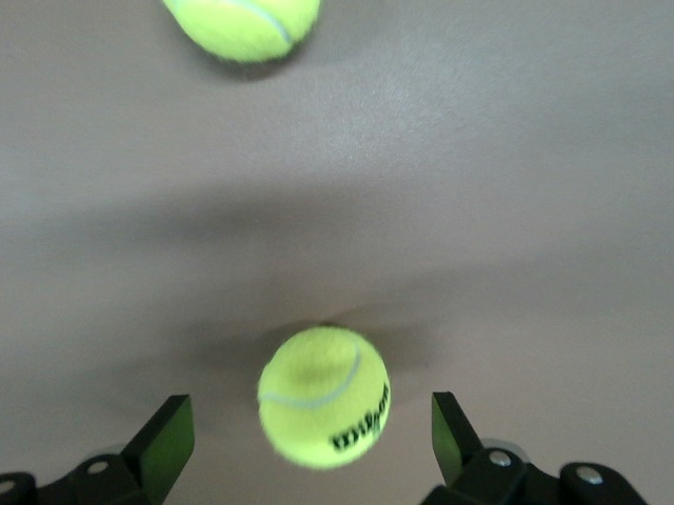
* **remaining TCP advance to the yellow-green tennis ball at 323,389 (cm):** 3
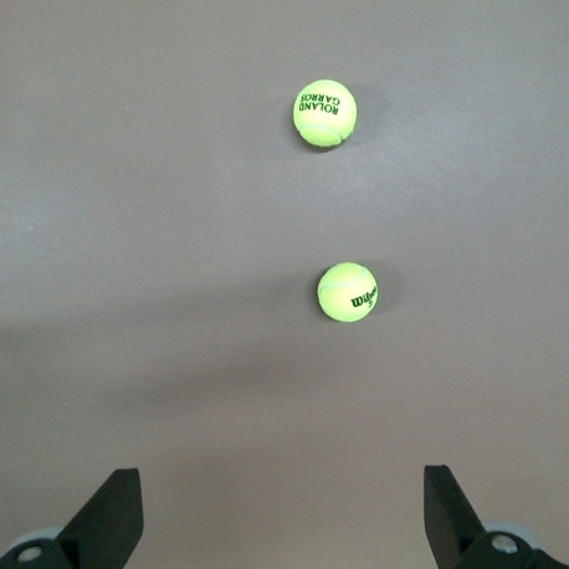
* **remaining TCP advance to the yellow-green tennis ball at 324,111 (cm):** 35
